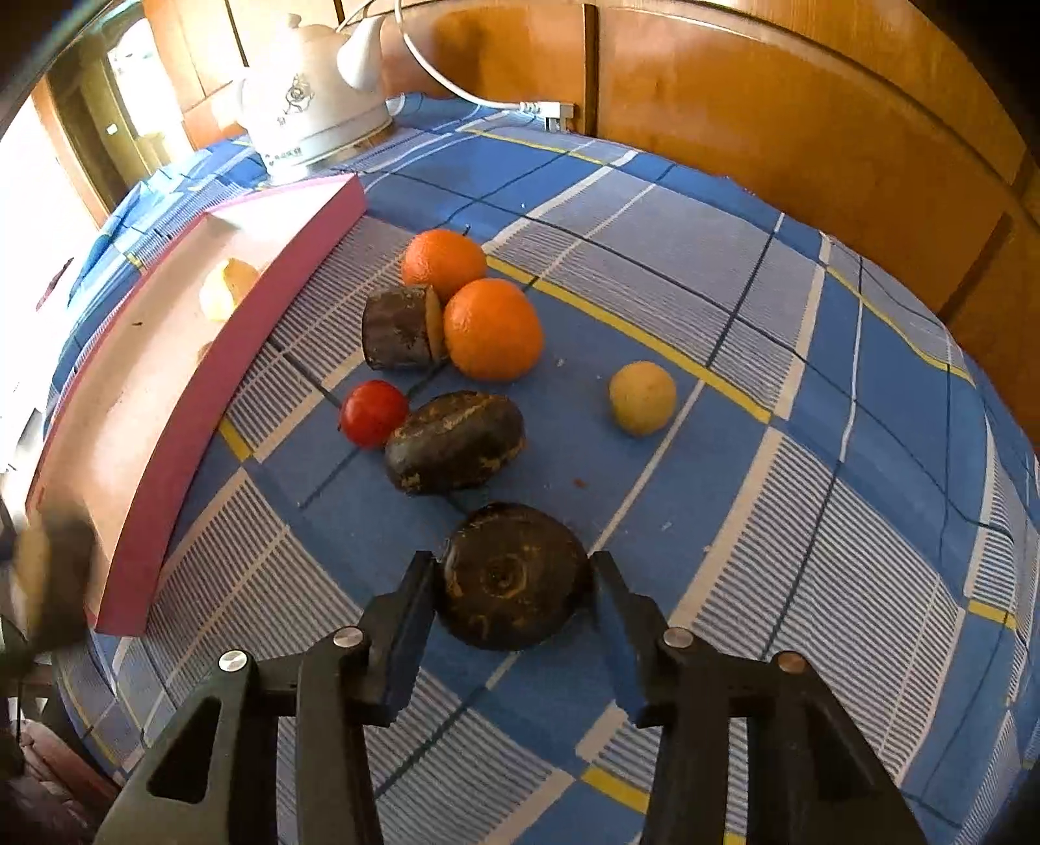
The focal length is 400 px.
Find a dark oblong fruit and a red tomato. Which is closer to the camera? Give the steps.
Dark oblong fruit: pixel (514, 570), depth: about 10.6 cm
Red tomato: pixel (374, 409), depth: about 13.8 cm
Compare the depths: 10.6 < 13.8
Closer: dark oblong fruit
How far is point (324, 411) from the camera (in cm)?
16.3
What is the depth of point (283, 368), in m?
0.175
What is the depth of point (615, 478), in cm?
14.5
